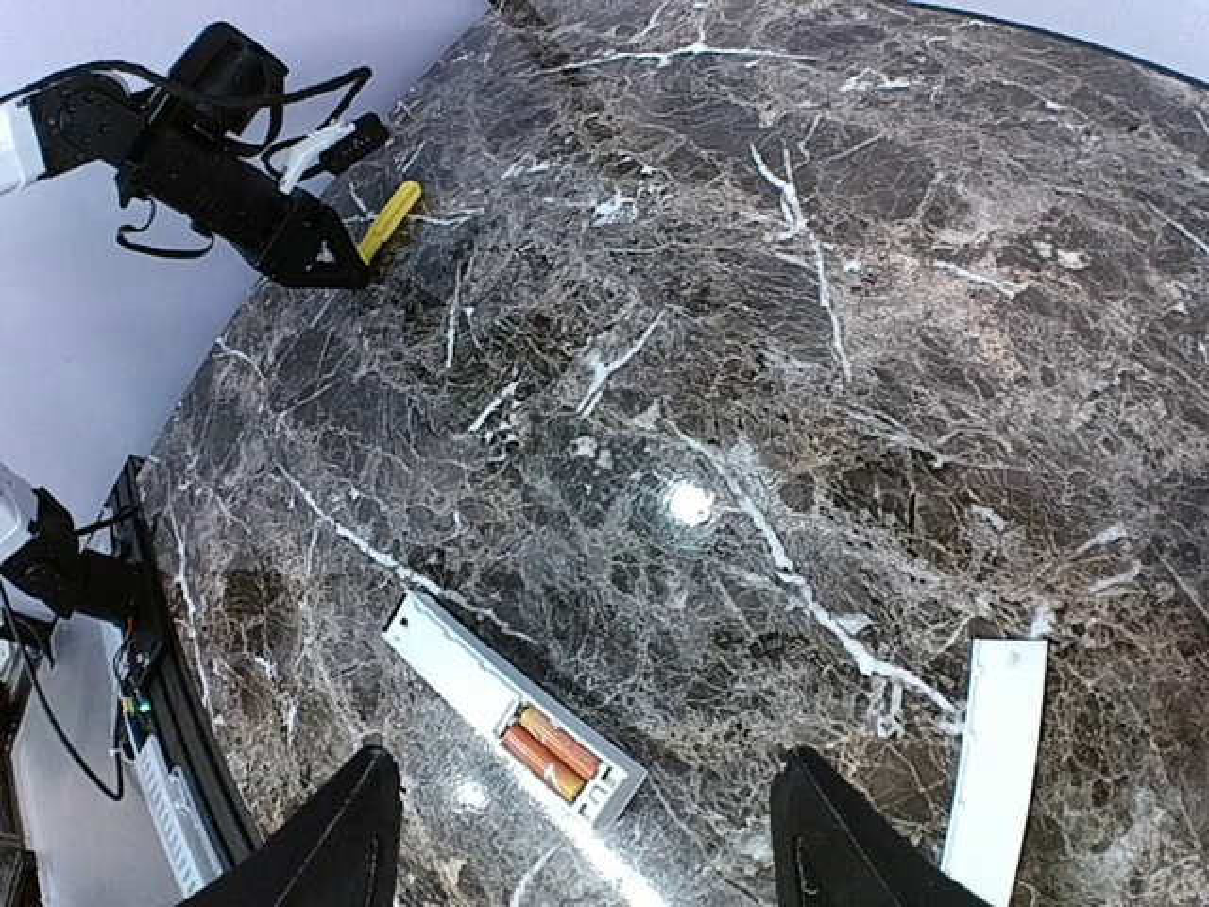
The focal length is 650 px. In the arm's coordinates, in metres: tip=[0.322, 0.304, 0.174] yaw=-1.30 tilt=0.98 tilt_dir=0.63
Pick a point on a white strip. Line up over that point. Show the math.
White strip: pixel (992, 794)
Spot straight below the gripper: (787, 750)
Error right in the image ≈ 0.078 m
Error up in the image ≈ -0.027 m
Image right, in the arm's axes = (cos(yaw), sin(yaw)) = (cos(-1.30), sin(-1.30)) = (0.267, -0.964)
Image up, in the arm's axes = (-sin(yaw), cos(yaw)) = (0.964, 0.267)
Move = error right × image right + error up × image up = 0.078 × (0.267, -0.964) + (-0.027) × (0.964, 0.267) = (-0.005, -0.082) m
Goal = tip + move = (0.322, 0.304) + (-0.005, -0.082) = (0.317, 0.222) m
Length of the move = √((-0.005)² + (-0.082)²) = 0.082 m
Lined up to begin with (within 0.02 m)? 0.082 ≥ 0.02, so no
